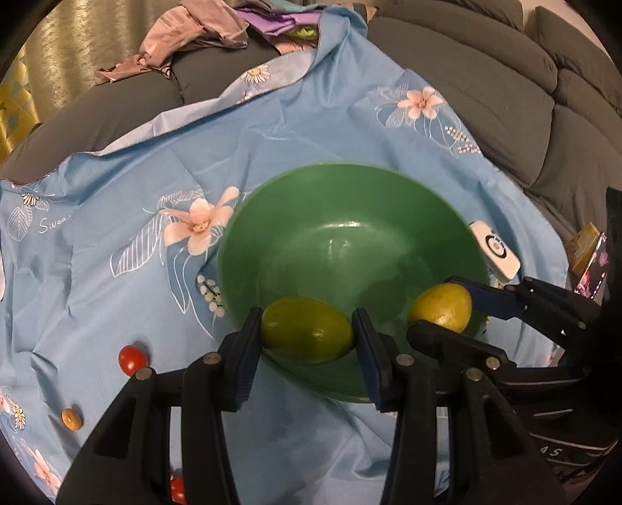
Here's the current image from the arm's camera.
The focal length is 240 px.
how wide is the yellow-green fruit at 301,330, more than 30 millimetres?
yep
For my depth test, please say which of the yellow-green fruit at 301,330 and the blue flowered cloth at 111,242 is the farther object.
the blue flowered cloth
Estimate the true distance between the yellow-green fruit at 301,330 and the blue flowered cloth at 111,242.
304 millimetres
